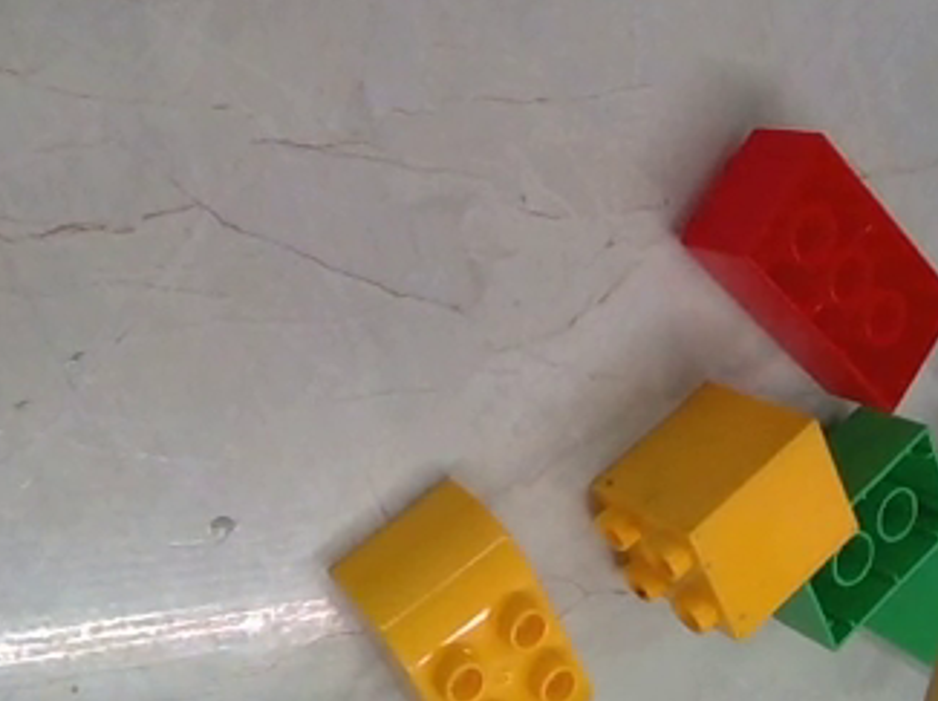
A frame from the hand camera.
Prompt: If I push the yellow cube at (725, 506) from its left side, will it move away from the centre or toward the centre of the photo?
Response: away from the centre

Prompt: A scanner reads this picture one horizontal line at a time, beginning with the bottom line. Which of the red lego at (789, 226) or the yellow cube at (725, 506) does it reach first?
Response: the yellow cube

